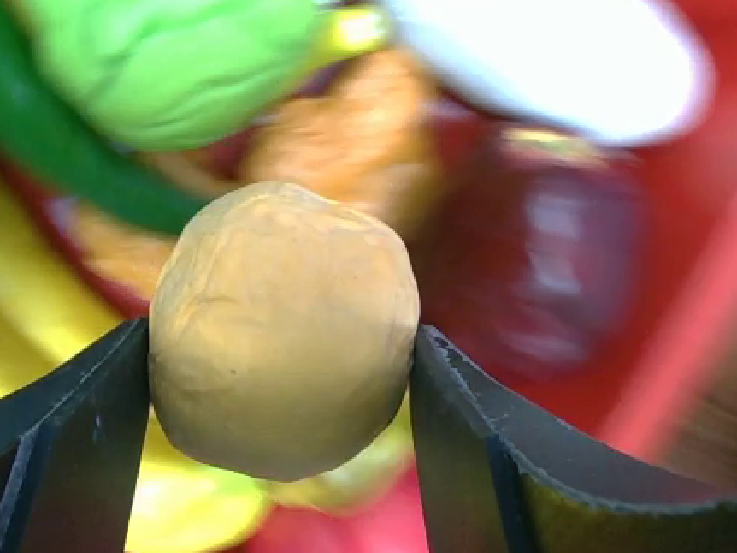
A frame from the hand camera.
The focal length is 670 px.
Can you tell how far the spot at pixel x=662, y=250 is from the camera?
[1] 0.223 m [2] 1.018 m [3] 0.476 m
[1] 0.223 m
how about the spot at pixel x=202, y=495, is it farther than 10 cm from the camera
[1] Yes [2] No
[1] Yes
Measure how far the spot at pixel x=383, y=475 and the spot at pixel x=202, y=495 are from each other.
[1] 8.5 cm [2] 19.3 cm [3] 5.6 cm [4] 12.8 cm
[3] 5.6 cm
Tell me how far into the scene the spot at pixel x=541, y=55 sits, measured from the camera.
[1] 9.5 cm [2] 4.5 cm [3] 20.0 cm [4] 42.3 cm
[3] 20.0 cm
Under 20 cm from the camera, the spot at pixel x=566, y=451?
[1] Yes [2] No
[1] Yes
